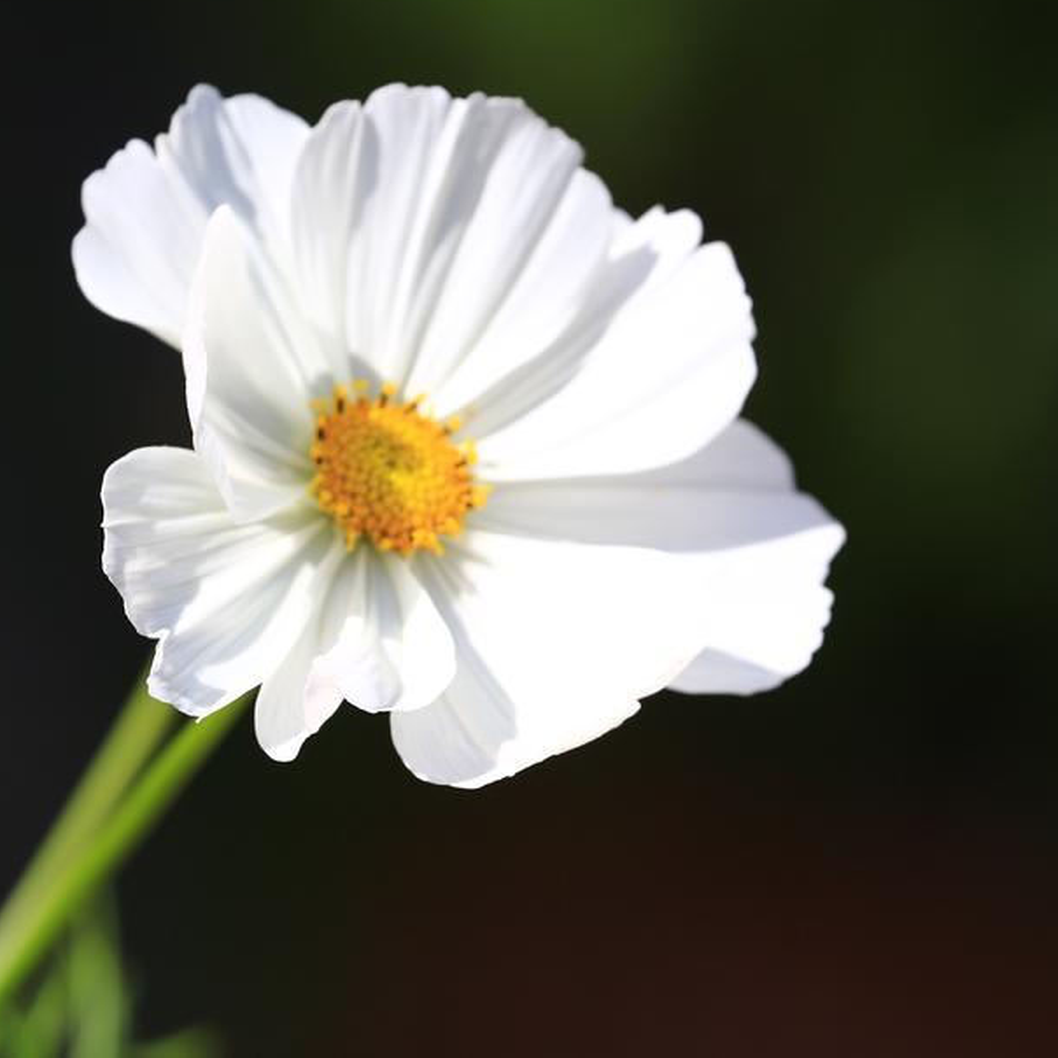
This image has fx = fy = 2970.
Please verify whether the lens is less than 11 cm from the white cosmos flower at [438, 437].
a: No b: Yes

a: No

please estimate depth for the yellow disc floret at [391, 470]
a: 25 cm b: 52 cm

a: 25 cm

Say whether the spot at pixel [489, 135] is located less than 10 cm from the camera that shot this.
a: Yes b: No

b: No

